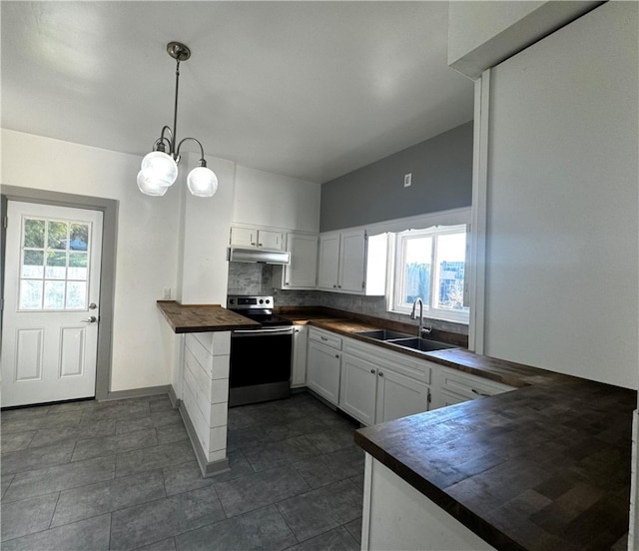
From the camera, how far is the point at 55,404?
10.3 ft

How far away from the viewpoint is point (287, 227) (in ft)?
13.3

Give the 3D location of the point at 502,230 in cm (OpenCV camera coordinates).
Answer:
(45, -11, 76)

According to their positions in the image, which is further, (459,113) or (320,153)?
(320,153)

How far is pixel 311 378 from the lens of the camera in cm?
363

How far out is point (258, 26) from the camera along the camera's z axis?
1.57m

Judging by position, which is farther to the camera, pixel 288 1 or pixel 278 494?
pixel 278 494

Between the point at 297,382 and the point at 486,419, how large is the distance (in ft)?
9.10

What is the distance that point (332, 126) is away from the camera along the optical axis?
2.62 m

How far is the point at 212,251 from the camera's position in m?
3.47

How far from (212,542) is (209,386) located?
84cm

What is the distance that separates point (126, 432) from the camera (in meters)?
2.68

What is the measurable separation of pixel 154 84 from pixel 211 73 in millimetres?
458

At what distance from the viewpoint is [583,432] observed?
1.04 meters

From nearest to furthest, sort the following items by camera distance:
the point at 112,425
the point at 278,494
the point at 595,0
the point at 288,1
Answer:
1. the point at 595,0
2. the point at 288,1
3. the point at 278,494
4. the point at 112,425

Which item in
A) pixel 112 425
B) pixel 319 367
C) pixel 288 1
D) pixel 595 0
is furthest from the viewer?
pixel 319 367

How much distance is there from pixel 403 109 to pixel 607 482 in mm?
2307

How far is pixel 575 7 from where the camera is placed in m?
0.64

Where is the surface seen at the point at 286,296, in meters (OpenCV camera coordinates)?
(-0.45, 0.29, 4.24)

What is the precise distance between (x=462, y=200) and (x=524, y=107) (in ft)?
6.11

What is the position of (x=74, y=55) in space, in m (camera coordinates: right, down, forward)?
(-1.44, -1.29, 1.84)

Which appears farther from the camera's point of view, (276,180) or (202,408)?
(276,180)

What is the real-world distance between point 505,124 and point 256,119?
87.0 inches
